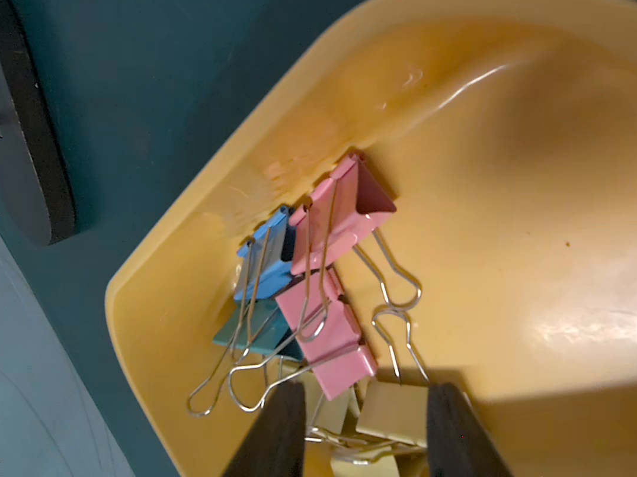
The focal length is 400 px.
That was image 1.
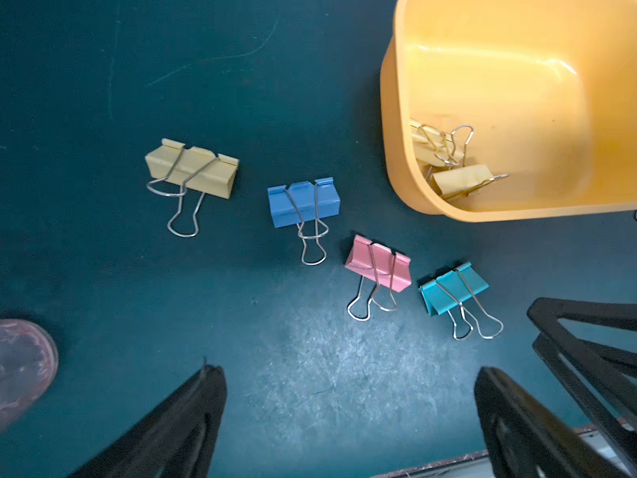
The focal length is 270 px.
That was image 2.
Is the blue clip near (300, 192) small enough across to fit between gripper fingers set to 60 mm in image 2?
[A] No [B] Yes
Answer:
B
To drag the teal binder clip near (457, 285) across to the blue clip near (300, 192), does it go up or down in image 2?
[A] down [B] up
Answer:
B
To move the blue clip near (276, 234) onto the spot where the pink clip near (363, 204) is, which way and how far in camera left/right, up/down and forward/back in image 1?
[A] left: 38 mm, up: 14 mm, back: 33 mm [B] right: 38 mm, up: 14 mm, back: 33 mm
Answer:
B
